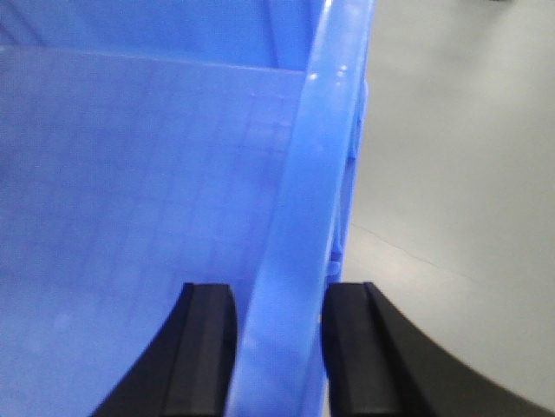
Query: Depth to point (21, 277), please. Report lengths in m. Reply in plain English.
Result: Close to 0.282 metres.
Query: Depth to point (178, 63), please. Report lengths in m. Reply in plain English.
Result: Close to 0.326 metres.
Query: Depth to point (281, 83), please. Report lengths in m. Reply in plain English.
Result: Close to 0.319 metres.
Query: Depth to point (341, 260), please. Report lengths in m. Reply in plain English.
Result: Close to 0.301 metres.
Query: Depth to point (144, 43), please. Report lengths in m. Reply in plain English.
Result: Close to 0.316 metres.
Query: Depth to point (42, 122), please. Report lengths in m. Reply in plain English.
Result: Close to 0.330 metres.
Query: What is the Euclidean distance between point (42, 122) and point (341, 260) in m? Reply in plain English.
Result: About 0.247 metres.
